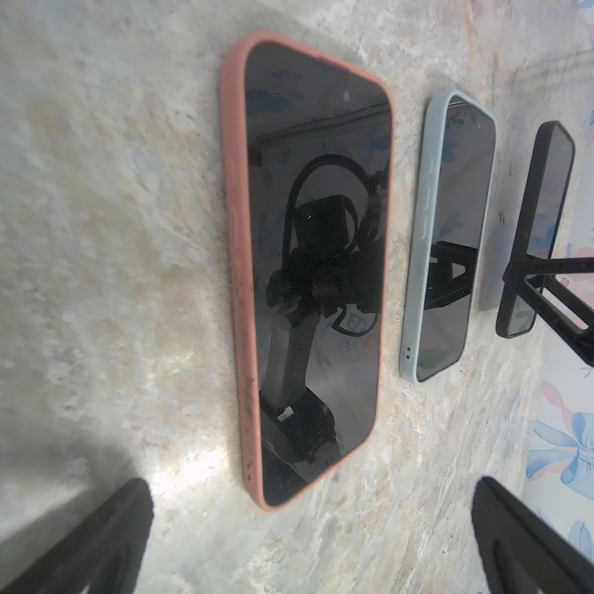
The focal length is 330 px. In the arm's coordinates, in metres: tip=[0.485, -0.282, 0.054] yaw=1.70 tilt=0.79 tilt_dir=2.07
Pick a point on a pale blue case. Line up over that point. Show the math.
Pale blue case: at (447, 236)
Spot straight below the gripper: (251, 449)
Offset right in the image: about 0.133 m
Offset up in the image: about 0.066 m
Image right, in the arm's axes = (cos(yaw), sin(yaw)) = (cos(1.70), sin(1.70)) = (-0.129, 0.992)
Image up, in the arm's axes = (-sin(yaw), cos(yaw)) = (-0.992, -0.129)
Move = offset right * image right + offset up * image up = 0.133 * (-0.129, 0.992) + 0.066 * (-0.992, -0.129) = (-0.083, 0.123) m
Goal = tip + move = (0.485, -0.282) + (-0.083, 0.123) = (0.402, -0.159) m
Length of the move = sqrt((-0.083)^2 + 0.123^2) = 0.148 m
Lined up already (within 0.02 m)? 0.148 >= 0.02, so no
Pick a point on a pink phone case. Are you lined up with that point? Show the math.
Pink phone case: at (309, 268)
Spot straight below the gripper: (251, 449)
Offset right in the image: about 0.025 m
Offset up in the image: about 0.057 m
Image right, in the arm's axes = (cos(yaw), sin(yaw)) = (cos(1.70), sin(1.70)) = (-0.129, 0.992)
Image up, in the arm's axes = (-sin(yaw), cos(yaw)) = (-0.992, -0.129)
Move = offset right * image right + offset up * image up = 0.025 * (-0.129, 0.992) + 0.057 * (-0.992, -0.129) = (-0.060, 0.017) m
Goal = tip + move = (0.485, -0.282) + (-0.060, 0.017) = (0.425, -0.265) m
Length of the move = sqrt((-0.060)^2 + 0.017^2) = 0.062 m
Lined up (within 0.02 m)? 0.062 >= 0.02, so no
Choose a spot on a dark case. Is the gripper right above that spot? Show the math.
Dark case: at (539, 206)
Spot straight below the gripper: (251, 449)
Offset right in the image: about 0.235 m
Offset up in the image: about 0.084 m
Image right, in the arm's axes = (cos(yaw), sin(yaw)) = (cos(1.70), sin(1.70)) = (-0.129, 0.992)
Image up, in the arm's axes = (-sin(yaw), cos(yaw)) = (-0.992, -0.129)
Move = offset right * image right + offset up * image up = 0.235 * (-0.129, 0.992) + 0.084 * (-0.992, -0.129) = (-0.114, 0.222) m
Goal = tip + move = (0.485, -0.282) + (-0.114, 0.222) = (0.371, -0.060) m
Length of the move = sqrt((-0.114)^2 + 0.222^2) = 0.250 m
Lined up (within 0.02 m)? 0.250 >= 0.02, so no
